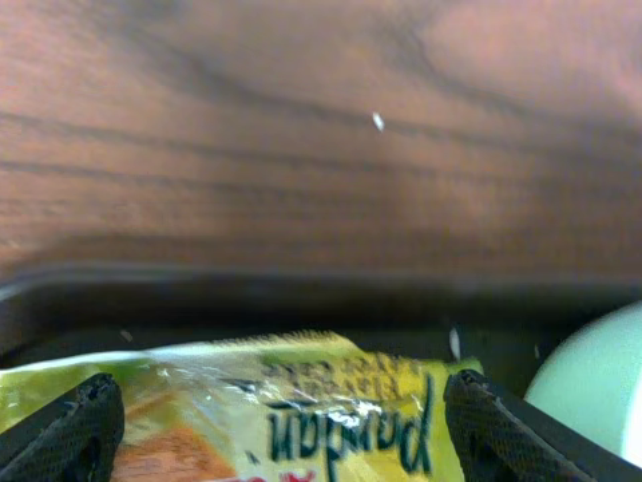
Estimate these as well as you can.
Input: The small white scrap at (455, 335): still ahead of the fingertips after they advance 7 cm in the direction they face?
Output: no
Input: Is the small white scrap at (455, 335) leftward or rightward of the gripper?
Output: right
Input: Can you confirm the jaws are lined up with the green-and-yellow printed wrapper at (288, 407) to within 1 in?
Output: yes
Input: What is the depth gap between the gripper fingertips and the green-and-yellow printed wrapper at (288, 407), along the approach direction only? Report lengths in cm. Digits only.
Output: 0.6
